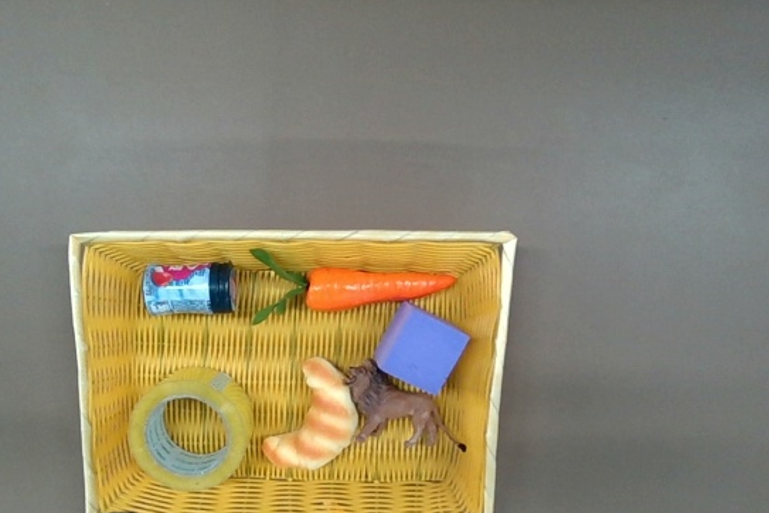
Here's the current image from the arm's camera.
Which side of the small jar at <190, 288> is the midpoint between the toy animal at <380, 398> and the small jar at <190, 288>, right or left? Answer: right
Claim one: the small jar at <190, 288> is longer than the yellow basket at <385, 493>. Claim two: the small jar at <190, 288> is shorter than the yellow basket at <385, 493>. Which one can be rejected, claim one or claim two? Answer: claim one
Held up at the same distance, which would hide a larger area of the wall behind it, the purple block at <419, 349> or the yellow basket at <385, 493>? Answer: the yellow basket
